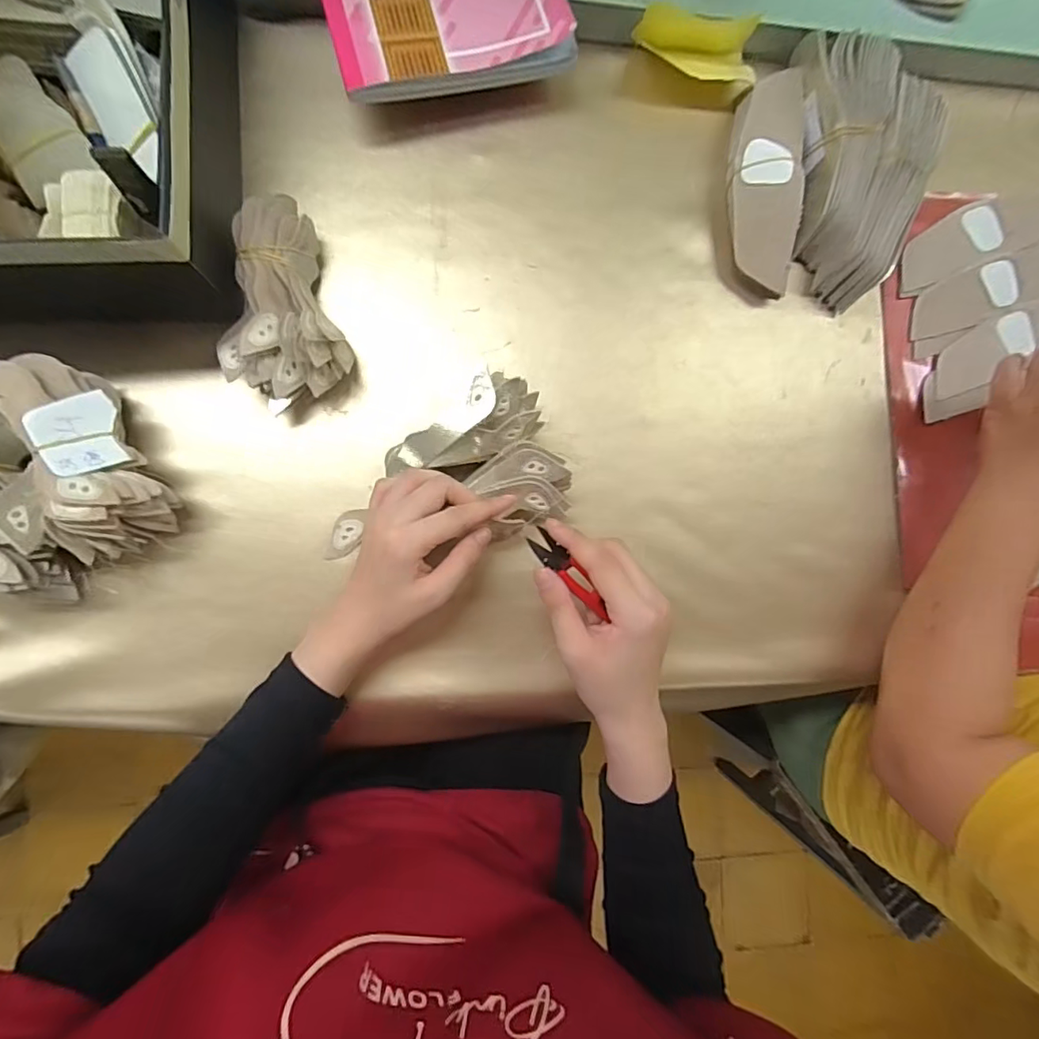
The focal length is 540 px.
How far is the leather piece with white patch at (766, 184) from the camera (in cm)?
43.1
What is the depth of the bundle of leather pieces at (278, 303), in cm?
38.3
